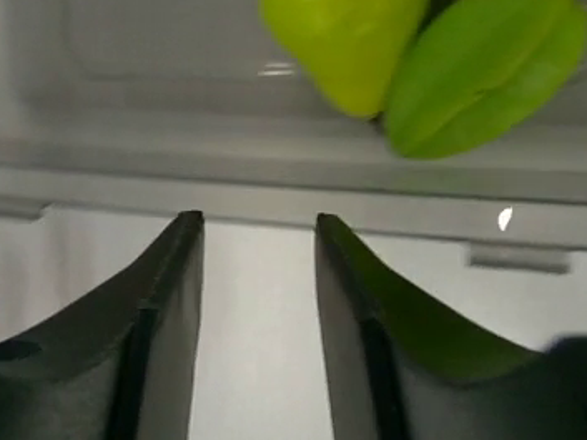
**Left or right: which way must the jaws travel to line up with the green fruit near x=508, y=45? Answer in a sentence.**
In the photo, the green fruit near x=508, y=45 is found to the right of the gripper.

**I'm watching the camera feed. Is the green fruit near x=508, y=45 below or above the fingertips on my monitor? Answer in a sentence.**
The green fruit near x=508, y=45 appears above the fingertips in the camera image.

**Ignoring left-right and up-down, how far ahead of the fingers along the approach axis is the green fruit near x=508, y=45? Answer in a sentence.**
Counting only the direction the gripper points, the green fruit near x=508, y=45 is ahead of the jaw tips by 0.115 m.

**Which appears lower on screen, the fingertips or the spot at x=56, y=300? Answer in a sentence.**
In the picture, the spot at x=56, y=300 appears lower than the fingertips.

